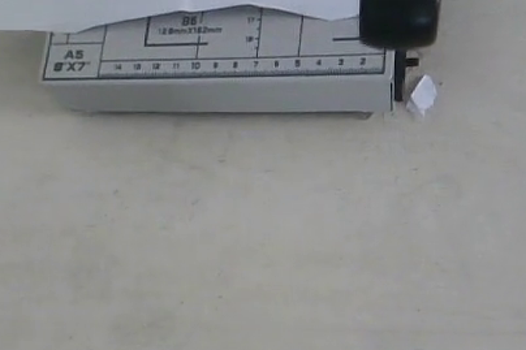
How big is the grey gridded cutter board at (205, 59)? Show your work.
True span: about 17.6 cm
Endpoints: (43, 59), (393, 59)
Span in the image = 393 - 43 = 350 px
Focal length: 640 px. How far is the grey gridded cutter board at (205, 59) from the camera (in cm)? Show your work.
Depth = focal length * true span / span in the image = 640 * 17.6 / 350 = 32.2 cm
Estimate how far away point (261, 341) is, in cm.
31.0
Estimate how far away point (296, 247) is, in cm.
31.9
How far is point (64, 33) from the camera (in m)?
0.333
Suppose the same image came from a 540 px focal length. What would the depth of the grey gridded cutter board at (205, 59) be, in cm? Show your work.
Depth = focal length * true span / span in the image = 540 * 17.6 / 350 = 27.2 cm
